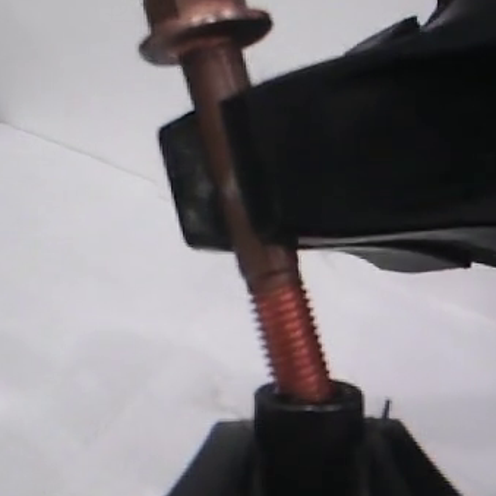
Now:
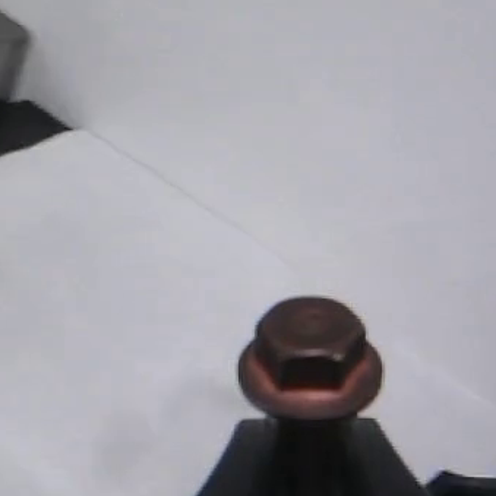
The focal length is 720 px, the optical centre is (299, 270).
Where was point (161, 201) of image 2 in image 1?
[97, 181]
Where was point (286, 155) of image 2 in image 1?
hidden
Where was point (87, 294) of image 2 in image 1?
[31, 271]
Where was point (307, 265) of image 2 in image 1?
hidden
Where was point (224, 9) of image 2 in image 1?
out of view
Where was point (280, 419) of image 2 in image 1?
on the gripper
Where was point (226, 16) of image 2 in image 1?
out of view
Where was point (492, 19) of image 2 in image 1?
out of view
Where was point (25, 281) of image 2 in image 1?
out of view
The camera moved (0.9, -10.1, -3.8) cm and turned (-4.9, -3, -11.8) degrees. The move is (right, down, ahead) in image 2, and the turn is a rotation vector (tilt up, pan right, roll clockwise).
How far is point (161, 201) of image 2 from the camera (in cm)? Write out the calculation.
Same point in image 1: (97, 181)
Lens distortion: small
Without the rotation = (97, 181) rotated by (4.9, 3, 11.8) degrees = (163, 84)
Disparity in y = 84 - 201 = -117 px
Pixels from centre = 84 - 270 = -186 px
Depth = (focal length * move down - pixels from centre * move ahead) / disparity = (720 * (-10.1) - (-186) * (-3.8)) / (-117) = (-7272 - 706.8) / (-117) = -7978.8 / (-117) = 68.2 cm
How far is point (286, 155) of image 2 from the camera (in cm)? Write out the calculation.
Same point in image 1: hidden, so can't triangulate
Depth: about 60.9 cm
